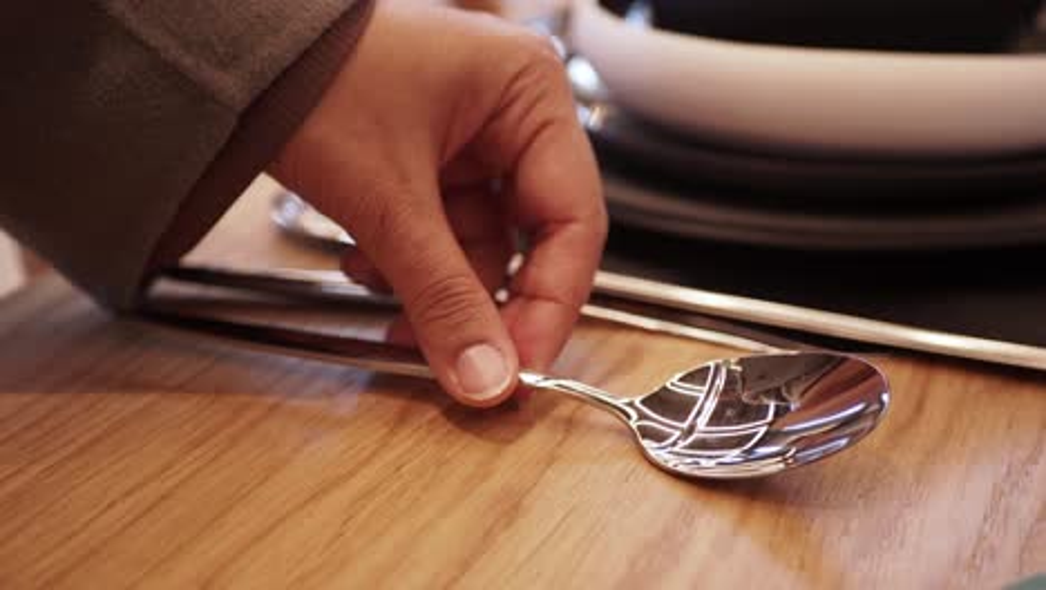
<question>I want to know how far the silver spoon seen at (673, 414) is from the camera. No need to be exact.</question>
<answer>I'd estimate 381 mm.</answer>
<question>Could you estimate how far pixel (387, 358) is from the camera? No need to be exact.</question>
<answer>Estimated at 406 mm.</answer>
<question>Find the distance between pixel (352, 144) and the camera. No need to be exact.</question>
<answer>About 390 mm.</answer>
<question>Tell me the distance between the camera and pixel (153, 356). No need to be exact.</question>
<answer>430 mm.</answer>
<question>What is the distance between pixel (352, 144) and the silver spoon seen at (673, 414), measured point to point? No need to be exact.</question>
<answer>approx 104 mm</answer>
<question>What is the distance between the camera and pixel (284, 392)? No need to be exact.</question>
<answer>Depth: 408 mm.</answer>
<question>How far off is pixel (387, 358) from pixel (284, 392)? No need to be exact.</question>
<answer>That's roughly 28 mm.</answer>
